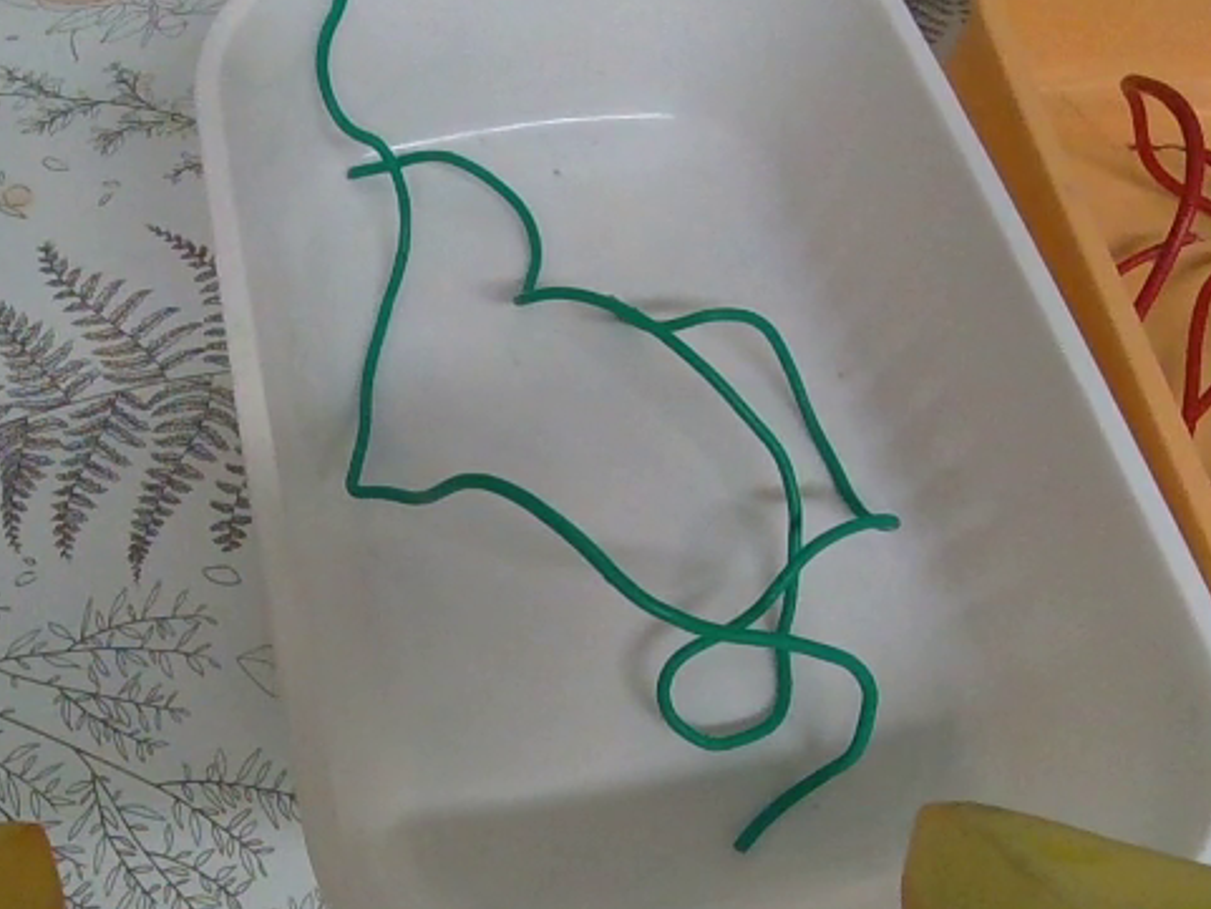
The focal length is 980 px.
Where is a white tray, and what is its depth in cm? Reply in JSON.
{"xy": [708, 94], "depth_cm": 27.3}
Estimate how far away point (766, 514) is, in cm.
24.2
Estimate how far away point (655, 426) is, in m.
0.25
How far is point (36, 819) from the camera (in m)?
0.21
